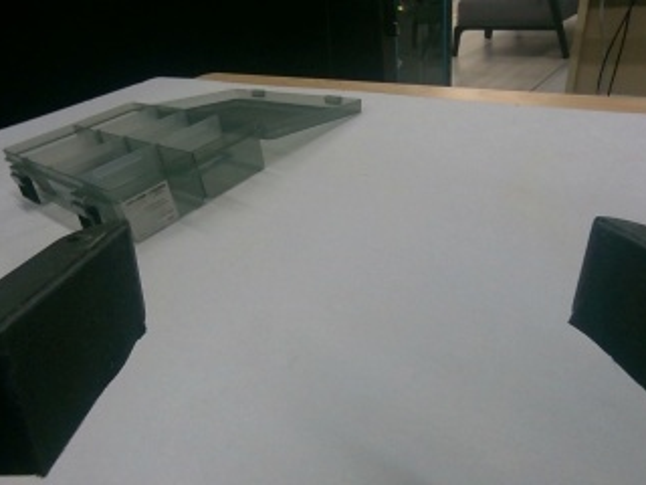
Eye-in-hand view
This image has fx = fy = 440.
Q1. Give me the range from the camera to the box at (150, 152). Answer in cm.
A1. 33.4 cm

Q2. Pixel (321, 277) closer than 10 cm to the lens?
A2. No

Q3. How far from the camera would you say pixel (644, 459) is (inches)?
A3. 5.3 in

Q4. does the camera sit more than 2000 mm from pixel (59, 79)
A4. No

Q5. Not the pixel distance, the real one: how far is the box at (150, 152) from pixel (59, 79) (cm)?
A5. 51.4 cm

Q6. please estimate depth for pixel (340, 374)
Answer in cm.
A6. 18.1 cm

